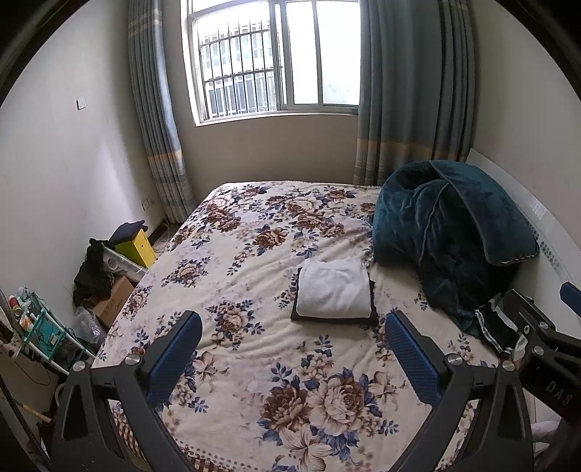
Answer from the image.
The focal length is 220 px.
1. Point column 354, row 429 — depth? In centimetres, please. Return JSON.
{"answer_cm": 43}
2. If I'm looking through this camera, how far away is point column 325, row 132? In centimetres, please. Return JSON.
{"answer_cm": 151}
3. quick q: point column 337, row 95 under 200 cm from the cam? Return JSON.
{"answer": true}
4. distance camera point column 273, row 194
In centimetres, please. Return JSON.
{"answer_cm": 137}
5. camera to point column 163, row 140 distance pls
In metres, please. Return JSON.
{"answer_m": 1.48}
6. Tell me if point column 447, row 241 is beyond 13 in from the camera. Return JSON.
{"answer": true}
